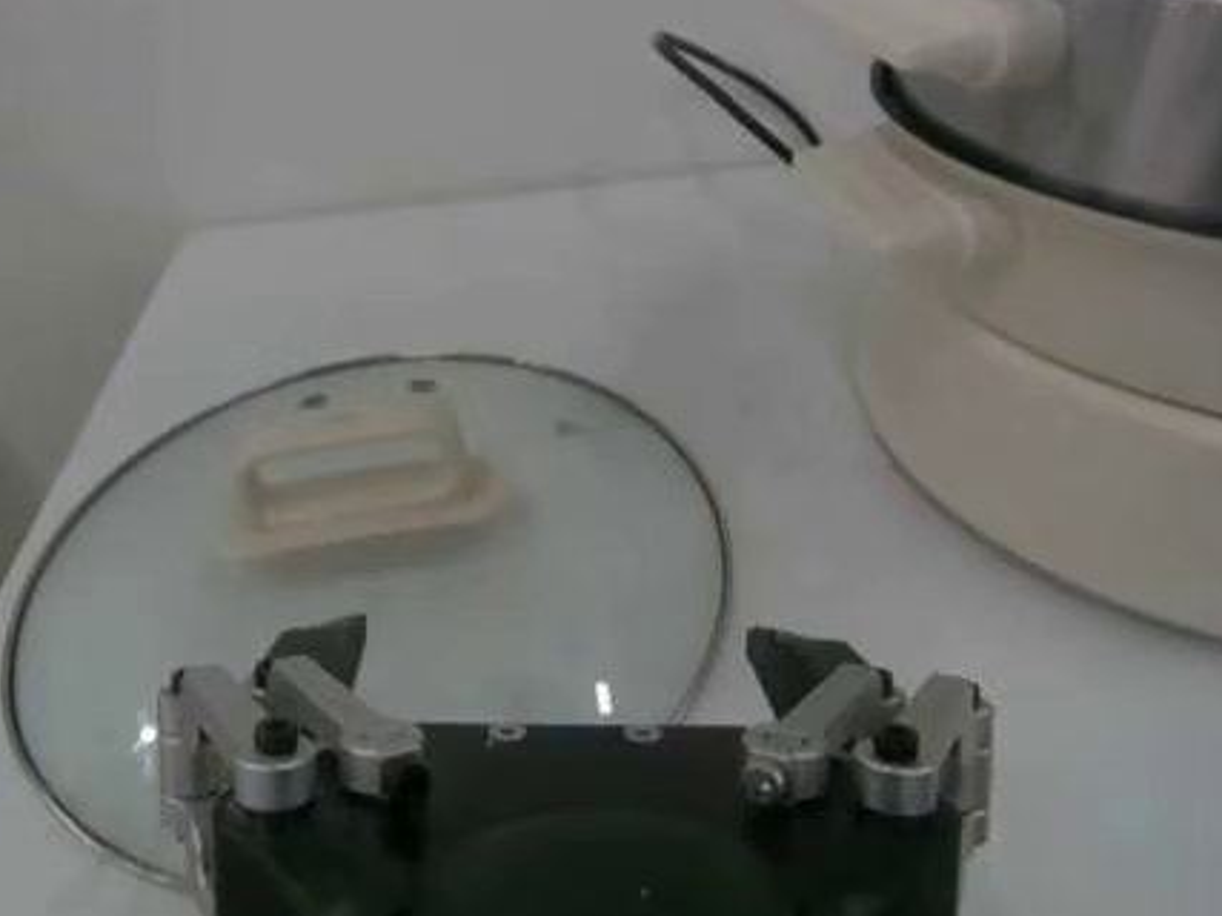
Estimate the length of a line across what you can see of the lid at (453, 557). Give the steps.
Real size ≈ 28.4 cm
Endpoints: (4, 698), (701, 481)
Apparent size = √((701 − 4)² + (698 − 481)²) = 730 px
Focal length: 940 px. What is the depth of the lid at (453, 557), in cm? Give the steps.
Distance from the camera = focal length × real size / apparent size = 940 × 28.4 / 730 = 36.6 cm
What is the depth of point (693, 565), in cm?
36.8
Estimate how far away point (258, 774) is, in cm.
14.7
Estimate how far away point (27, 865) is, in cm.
29.7
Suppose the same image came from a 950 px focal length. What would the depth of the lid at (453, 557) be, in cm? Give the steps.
Distance from the camera = focal length × real size / apparent size = 950 × 28.4 / 730 = 37.0 cm
